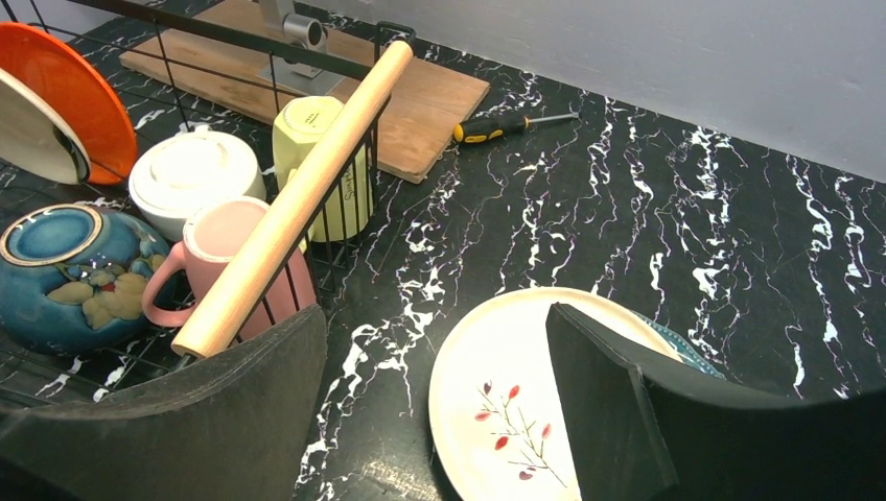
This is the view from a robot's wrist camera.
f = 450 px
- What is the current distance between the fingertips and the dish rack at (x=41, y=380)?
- 371 millimeters.
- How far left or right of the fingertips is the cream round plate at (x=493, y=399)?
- Right by 40 millimeters.
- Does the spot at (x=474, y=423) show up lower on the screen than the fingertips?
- Yes.
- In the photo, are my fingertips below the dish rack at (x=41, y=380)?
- No.
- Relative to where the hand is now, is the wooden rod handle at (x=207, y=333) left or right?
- Left.
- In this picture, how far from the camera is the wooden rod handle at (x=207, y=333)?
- 174 millimeters.
